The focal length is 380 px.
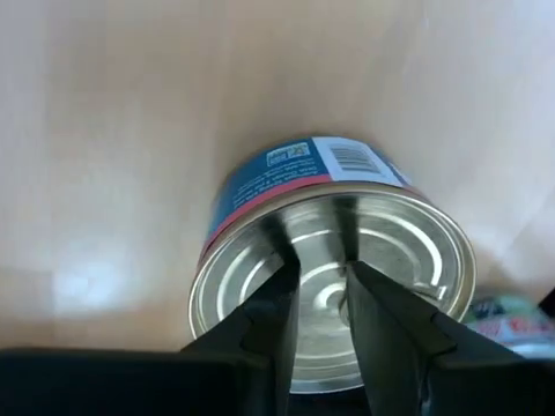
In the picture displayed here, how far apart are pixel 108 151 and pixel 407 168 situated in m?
0.099

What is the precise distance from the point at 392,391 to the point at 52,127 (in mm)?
115

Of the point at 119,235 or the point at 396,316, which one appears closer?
the point at 396,316

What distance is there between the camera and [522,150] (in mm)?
127

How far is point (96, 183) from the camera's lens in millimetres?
124

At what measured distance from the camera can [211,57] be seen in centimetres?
10.4

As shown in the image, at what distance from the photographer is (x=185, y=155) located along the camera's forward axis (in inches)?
4.73

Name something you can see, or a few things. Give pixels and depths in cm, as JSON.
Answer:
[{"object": "silver-topped tin", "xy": [331, 288], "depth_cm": 10.9}]

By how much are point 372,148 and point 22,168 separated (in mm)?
113

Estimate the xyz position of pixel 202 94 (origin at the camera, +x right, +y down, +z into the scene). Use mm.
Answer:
(-22, -33, 109)

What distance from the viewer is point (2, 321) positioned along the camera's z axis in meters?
0.159

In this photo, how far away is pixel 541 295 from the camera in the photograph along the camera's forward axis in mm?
171

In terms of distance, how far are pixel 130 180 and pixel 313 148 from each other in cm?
6.2

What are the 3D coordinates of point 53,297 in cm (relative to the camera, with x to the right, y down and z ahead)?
(-9.3, 3.7, 15.3)

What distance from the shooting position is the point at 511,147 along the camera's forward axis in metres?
0.126

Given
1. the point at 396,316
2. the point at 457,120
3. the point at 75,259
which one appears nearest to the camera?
the point at 396,316

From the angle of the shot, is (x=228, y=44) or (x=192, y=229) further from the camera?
(x=192, y=229)

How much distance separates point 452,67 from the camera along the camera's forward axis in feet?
0.358
